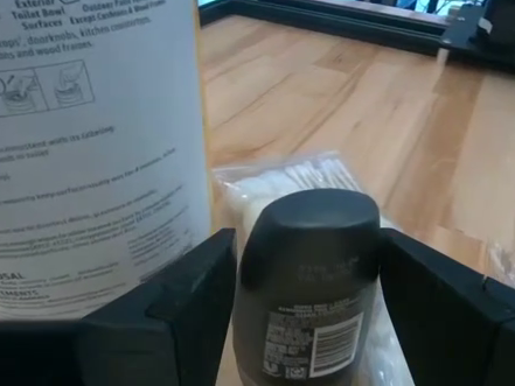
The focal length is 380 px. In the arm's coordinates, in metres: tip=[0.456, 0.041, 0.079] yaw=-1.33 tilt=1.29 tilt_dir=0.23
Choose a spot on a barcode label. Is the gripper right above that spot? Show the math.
Barcode label: at (338, 337)
Spot straight below the gripper: (314, 245)
Error right in the picture: about 0.006 m
Error up in the picture: about -0.023 m
Picture right, in the arm's axes = (cos(yaw), sin(yaw)) = (cos(-1.33), sin(-1.33)) = (0.238, -0.971)
Picture up, in the arm's axes = (-sin(yaw), cos(yaw)) = (0.971, 0.238)
Move = error right * picture right + error up * picture up = 0.006 * (0.238, -0.971) + (-0.023) * (0.971, 0.238) = (-0.021, -0.011) m
Goal = tip + move = (0.456, 0.041) + (-0.021, -0.011) = (0.435, 0.030) m
Distance to move = sqrt((-0.021)^2 + (-0.011)^2) = 0.024 m
Lined up (within 0.02 m)? 0.024 >= 0.02, so no
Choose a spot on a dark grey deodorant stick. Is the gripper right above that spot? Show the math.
Dark grey deodorant stick: at (308, 262)
Spot straight below the gripper: (314, 245)
Error right in the picture: about -0.003 m
Error up in the picture: about -0.016 m
Picture right, in the arm's axes = (cos(yaw), sin(yaw)) = (cos(-1.33), sin(-1.33)) = (0.238, -0.971)
Picture up, in the arm's axes = (-sin(yaw), cos(yaw)) = (0.971, 0.238)
Move = error right * picture right + error up * picture up = -0.003 * (0.238, -0.971) + (-0.016) * (0.971, 0.238) = (-0.016, -0.001) m
Goal = tip + move = (0.456, 0.041) + (-0.016, -0.001) = (0.440, 0.040) m
Distance to move = sqrt((-0.016)^2 + (-0.001)^2) = 0.016 m
Lined up (within 0.02 m)? 0.016 < 0.02, so yes
